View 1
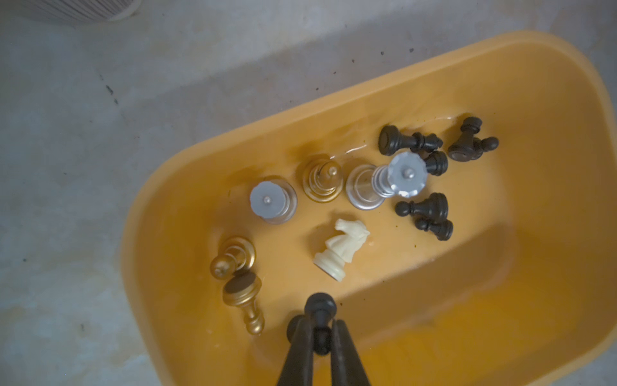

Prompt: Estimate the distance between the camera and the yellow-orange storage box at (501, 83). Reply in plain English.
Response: Depth: 124 mm.

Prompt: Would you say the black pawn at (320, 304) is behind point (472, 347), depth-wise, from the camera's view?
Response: no

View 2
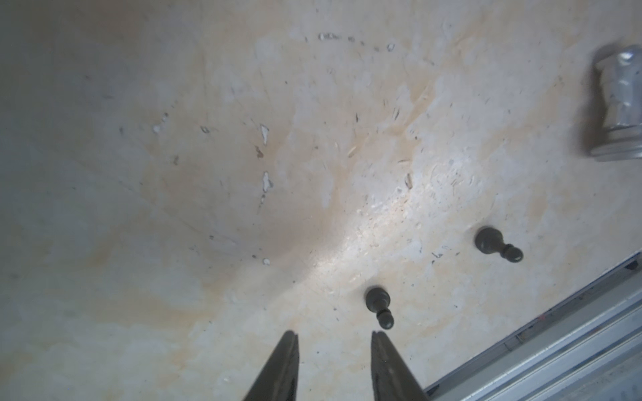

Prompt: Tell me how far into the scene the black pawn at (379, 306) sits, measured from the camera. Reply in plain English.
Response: Estimated at 134 mm.

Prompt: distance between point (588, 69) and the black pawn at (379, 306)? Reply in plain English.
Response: Around 161 mm.

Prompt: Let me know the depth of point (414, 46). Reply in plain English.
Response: Point (414, 46) sits about 103 mm away.

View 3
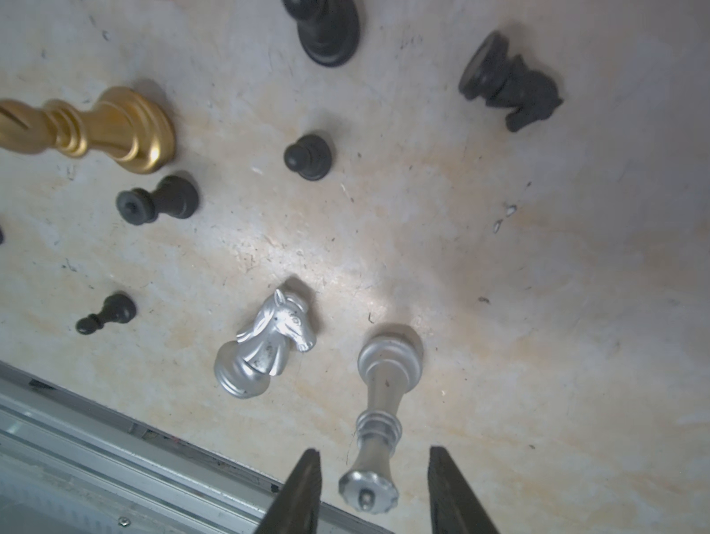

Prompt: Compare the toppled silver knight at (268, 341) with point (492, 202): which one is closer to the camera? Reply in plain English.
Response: Point (492, 202) sits closer.

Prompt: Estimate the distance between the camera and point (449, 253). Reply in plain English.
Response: That's 123 mm.

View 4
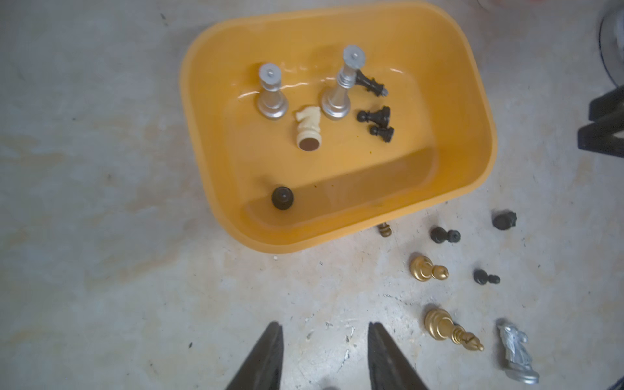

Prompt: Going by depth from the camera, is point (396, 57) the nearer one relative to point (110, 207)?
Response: no

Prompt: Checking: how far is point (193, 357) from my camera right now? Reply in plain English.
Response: 188 mm.

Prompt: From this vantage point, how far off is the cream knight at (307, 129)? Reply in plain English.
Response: Estimated at 208 mm.

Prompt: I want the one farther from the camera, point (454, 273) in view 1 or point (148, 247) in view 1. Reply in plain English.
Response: Looks like point (454, 273) in view 1.

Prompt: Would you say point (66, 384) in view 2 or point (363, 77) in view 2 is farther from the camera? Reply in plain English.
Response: Point (66, 384) in view 2 is further.

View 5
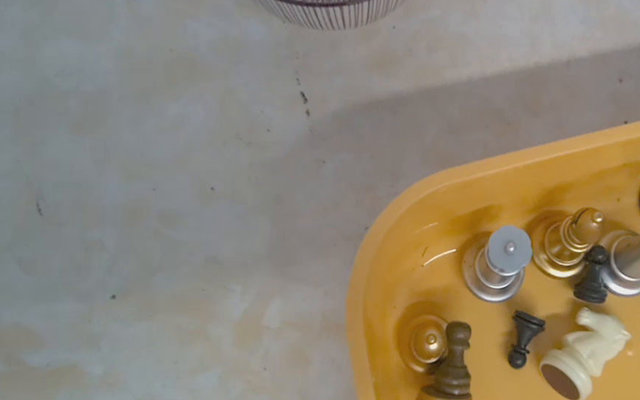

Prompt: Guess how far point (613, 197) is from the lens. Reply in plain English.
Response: Looks like 210 mm.

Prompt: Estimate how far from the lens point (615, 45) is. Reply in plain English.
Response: Roughly 243 mm.

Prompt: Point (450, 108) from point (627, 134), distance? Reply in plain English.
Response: Straight line: 95 mm.

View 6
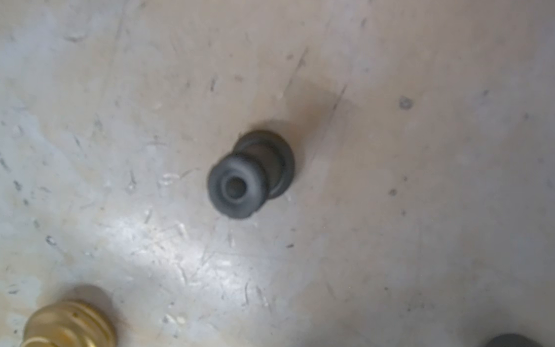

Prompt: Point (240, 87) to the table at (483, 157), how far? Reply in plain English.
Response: Estimated: 63 mm.

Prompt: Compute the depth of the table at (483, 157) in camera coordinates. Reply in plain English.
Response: Close to 81 mm.

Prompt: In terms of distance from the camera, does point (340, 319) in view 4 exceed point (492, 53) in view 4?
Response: no

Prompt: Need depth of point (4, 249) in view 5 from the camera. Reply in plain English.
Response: Maybe 257 mm.

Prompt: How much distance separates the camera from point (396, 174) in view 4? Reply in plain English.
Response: About 238 mm from the camera.

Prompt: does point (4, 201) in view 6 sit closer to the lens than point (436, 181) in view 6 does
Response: no

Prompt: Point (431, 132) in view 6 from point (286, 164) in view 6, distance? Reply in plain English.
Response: Somewhere around 36 mm.

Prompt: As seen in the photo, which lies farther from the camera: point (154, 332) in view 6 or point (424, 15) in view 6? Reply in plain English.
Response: Point (154, 332) in view 6 is further.

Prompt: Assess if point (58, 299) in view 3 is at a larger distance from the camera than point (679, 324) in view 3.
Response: yes

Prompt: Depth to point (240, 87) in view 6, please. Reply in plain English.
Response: 89 mm or so.

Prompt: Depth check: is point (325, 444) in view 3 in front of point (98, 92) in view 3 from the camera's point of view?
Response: no

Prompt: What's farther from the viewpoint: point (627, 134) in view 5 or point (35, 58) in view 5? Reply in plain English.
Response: It's point (35, 58) in view 5.

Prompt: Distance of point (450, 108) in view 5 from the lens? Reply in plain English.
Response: I'd estimate 246 mm.

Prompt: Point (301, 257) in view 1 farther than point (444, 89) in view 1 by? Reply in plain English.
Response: The gap is 36 mm.

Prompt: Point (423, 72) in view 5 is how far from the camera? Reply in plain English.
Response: Roughly 253 mm.

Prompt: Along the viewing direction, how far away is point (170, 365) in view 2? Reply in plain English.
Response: 136 mm or so.

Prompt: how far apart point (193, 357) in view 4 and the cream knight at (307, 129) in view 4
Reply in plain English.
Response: Estimated: 215 mm.

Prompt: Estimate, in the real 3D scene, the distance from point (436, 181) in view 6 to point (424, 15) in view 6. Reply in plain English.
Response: Looks like 36 mm.

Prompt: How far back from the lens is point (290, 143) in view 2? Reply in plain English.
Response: About 108 mm.

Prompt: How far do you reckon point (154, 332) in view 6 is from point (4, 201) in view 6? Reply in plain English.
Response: About 62 mm apart.

